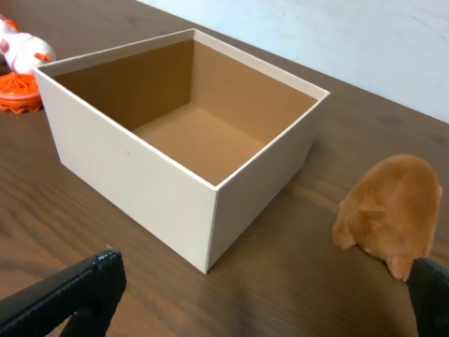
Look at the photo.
Q1. Gripper's trailing side when heading for the brown plush toy at column 385, row 221, camera view: right or left?
A1. left

Q2. To push the brown plush toy at column 385, row 221 off the farther of the photo's left and right edges, which side of it do I poke, right or left?
A2. right

